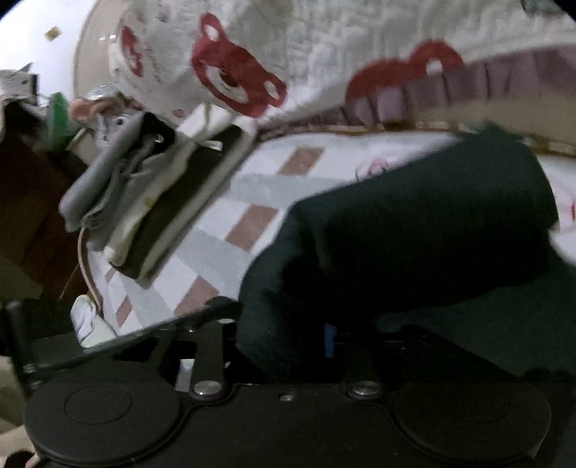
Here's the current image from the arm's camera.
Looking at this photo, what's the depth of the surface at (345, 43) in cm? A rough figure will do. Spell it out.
Twenty-six centimetres
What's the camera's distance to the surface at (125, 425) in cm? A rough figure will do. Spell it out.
Four centimetres
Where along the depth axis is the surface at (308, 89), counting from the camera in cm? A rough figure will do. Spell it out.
Thirty-seven centimetres
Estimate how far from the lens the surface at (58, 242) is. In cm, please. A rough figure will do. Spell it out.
Sixty-two centimetres
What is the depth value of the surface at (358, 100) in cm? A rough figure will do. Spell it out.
Thirty-four centimetres
